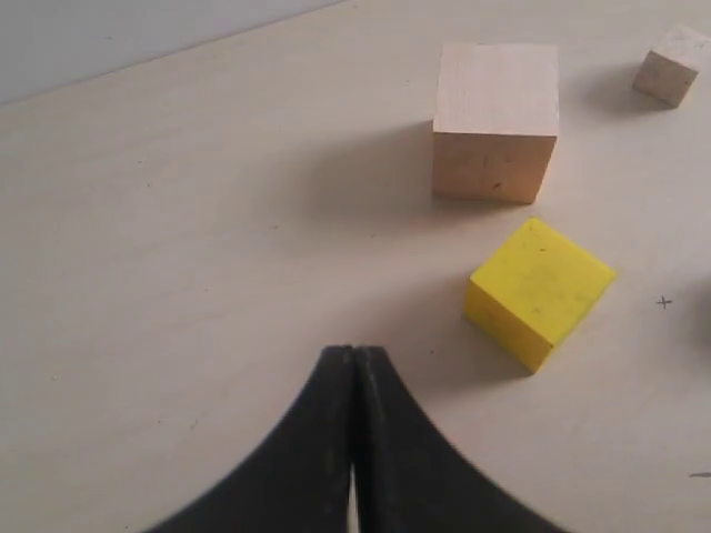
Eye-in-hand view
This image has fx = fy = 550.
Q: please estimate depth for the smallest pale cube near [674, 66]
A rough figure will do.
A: Approximately 0.42 metres
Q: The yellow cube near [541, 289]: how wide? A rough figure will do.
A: Approximately 0.06 metres
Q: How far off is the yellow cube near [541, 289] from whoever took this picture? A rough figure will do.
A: Approximately 0.30 metres
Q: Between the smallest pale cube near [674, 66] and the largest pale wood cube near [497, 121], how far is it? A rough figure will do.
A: Approximately 0.17 metres
